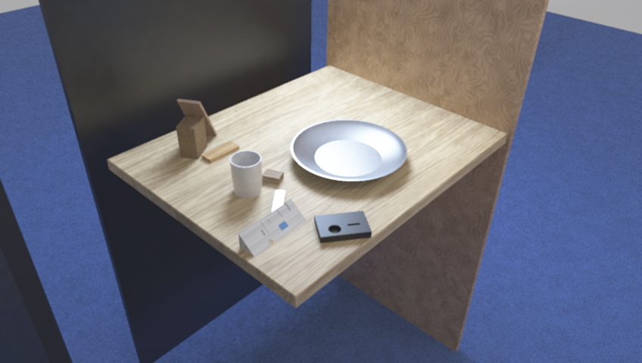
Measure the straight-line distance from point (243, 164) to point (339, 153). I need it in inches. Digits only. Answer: 9.7
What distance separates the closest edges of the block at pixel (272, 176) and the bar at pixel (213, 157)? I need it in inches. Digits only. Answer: 5.0
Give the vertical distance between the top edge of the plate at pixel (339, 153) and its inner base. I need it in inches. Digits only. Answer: 1.1
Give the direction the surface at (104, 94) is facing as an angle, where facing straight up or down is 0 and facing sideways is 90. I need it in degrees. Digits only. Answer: 90
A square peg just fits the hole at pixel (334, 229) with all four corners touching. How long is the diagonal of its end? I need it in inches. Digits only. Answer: 1.0
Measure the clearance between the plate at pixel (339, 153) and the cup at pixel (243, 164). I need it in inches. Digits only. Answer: 3.6
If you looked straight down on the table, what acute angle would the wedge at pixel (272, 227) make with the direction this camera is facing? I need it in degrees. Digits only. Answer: 40
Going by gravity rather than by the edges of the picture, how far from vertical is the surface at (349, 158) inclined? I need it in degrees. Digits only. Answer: 90
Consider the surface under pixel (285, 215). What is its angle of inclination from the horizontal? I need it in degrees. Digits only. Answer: 40
